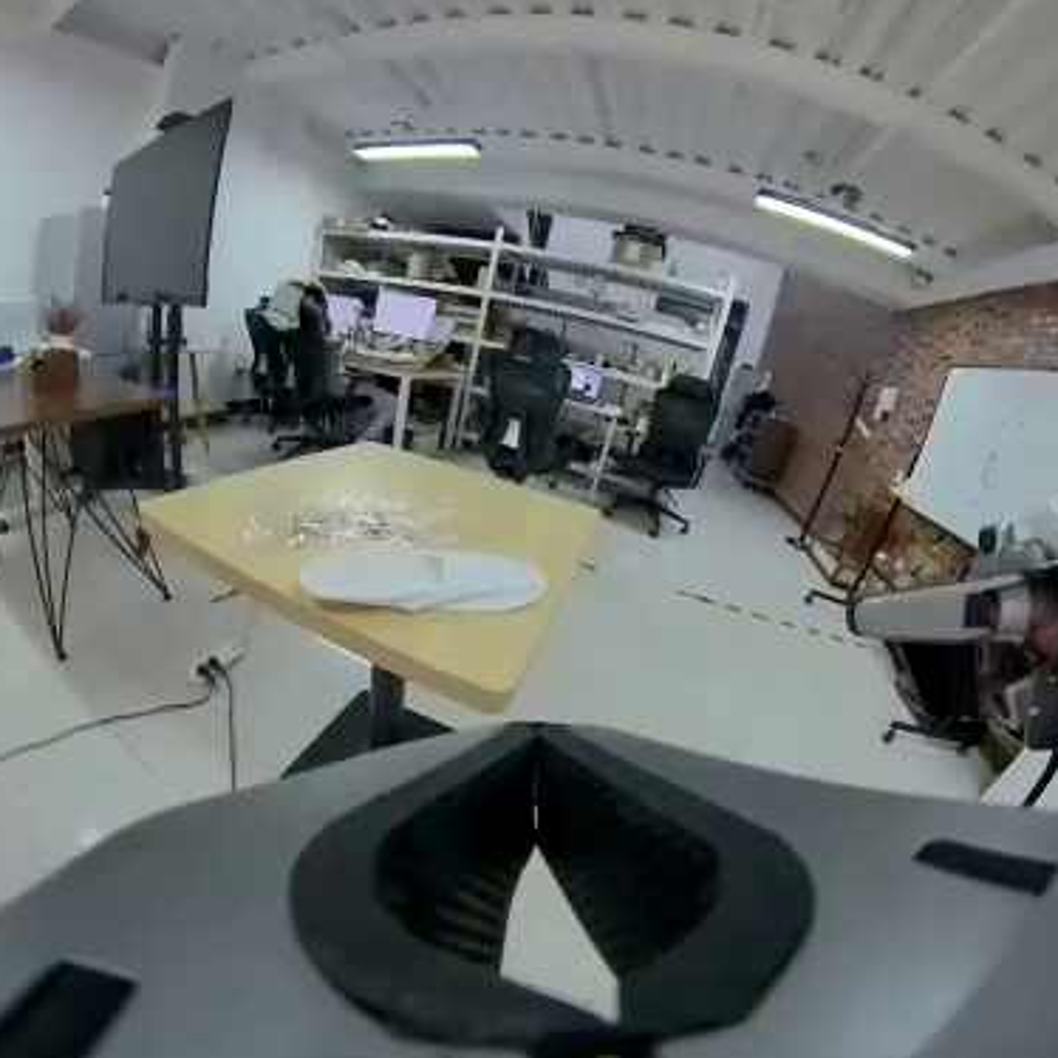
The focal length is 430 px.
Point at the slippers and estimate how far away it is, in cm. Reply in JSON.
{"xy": [422, 575], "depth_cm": 48.7}
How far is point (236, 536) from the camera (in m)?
0.51
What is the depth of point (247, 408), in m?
3.37
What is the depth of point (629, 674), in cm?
155.6
